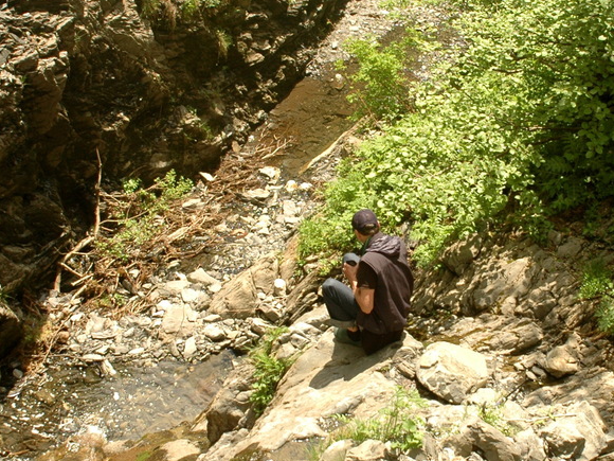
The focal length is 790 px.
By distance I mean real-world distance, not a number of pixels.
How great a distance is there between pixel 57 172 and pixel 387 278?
5.68 meters

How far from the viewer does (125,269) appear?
10.8 meters

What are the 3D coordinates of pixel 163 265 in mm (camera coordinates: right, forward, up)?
(-1925, 10972, -479)

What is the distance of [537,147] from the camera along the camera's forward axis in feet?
25.0

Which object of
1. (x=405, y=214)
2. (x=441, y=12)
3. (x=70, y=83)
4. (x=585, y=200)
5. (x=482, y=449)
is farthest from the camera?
(x=441, y=12)

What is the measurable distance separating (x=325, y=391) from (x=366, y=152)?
369 cm

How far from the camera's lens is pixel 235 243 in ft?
36.9

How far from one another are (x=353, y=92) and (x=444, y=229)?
18.0ft

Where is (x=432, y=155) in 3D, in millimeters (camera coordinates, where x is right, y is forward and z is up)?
(1415, 8731, 841)

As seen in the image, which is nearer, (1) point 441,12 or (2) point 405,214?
(2) point 405,214

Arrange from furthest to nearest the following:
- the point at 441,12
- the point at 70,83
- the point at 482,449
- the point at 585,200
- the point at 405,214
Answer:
the point at 441,12
the point at 70,83
the point at 405,214
the point at 585,200
the point at 482,449

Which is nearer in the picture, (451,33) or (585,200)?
(585,200)

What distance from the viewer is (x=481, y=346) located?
6.89 metres

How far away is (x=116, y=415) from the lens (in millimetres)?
8746

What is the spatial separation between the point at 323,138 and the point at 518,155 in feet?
19.5

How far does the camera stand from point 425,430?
5.57 m

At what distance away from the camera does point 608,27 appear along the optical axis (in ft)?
22.3

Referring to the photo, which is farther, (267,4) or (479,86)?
(267,4)

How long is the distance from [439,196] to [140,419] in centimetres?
399

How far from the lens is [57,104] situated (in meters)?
10.0

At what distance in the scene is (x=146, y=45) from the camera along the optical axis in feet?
38.1

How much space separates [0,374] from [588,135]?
6942 millimetres

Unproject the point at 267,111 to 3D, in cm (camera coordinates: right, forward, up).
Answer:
(-66, 1384, 206)
